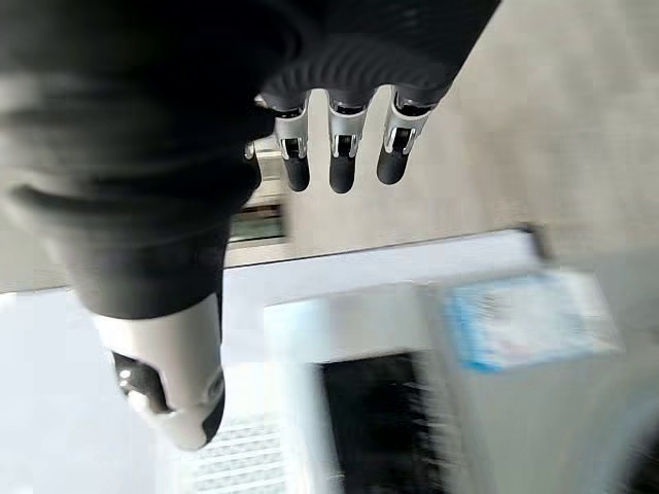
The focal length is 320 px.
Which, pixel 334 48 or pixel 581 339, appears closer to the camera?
pixel 334 48

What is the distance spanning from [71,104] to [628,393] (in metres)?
0.403

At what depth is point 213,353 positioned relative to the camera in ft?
0.296

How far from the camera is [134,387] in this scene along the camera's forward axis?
8.2cm

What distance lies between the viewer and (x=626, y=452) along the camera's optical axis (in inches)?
10.34

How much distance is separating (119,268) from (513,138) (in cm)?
99.2

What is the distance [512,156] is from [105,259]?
976 mm

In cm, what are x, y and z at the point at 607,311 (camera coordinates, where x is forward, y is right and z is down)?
(28.1, 25.8, 4.5)

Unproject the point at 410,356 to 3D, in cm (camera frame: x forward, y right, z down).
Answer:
(26.2, 7.9, 7.8)

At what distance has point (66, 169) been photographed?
0.177 feet

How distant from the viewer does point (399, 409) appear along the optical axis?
10.06 inches

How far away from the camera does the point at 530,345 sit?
0.271 m

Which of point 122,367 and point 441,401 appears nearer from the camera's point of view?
point 122,367

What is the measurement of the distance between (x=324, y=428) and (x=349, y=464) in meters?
0.032

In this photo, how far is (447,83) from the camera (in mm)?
83

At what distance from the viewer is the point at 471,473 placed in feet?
0.821

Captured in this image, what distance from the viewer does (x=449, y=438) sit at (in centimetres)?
25.3

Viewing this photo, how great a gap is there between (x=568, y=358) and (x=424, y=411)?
0.134m

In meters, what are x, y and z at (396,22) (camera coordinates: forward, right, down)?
(0.062, 0.016, -0.046)

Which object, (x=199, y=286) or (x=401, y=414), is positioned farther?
(x=401, y=414)
